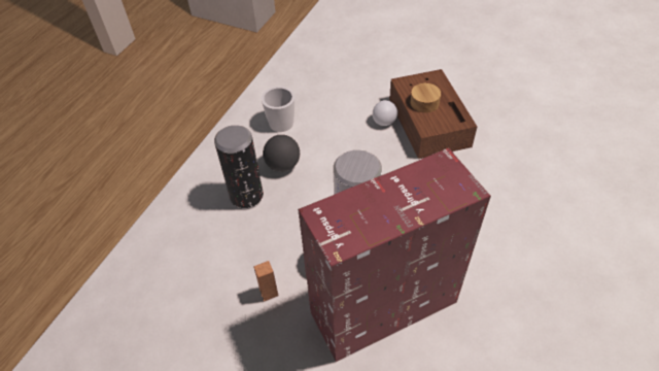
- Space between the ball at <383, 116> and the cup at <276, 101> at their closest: 133 millimetres
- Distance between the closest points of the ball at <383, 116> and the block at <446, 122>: 6 millimetres
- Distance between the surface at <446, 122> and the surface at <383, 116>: 106 millimetres
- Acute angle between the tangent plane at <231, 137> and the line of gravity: 90 degrees
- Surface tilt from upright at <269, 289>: 0 degrees
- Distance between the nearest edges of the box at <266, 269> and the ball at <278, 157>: 191 millimetres
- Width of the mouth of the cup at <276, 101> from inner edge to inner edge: 48 millimetres
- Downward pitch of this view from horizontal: 51 degrees
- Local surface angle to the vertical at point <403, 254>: 0 degrees
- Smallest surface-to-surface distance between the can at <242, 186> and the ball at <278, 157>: 27 millimetres
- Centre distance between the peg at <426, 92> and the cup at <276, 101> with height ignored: 245 millimetres
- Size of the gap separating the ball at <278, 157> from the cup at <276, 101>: 44 millimetres
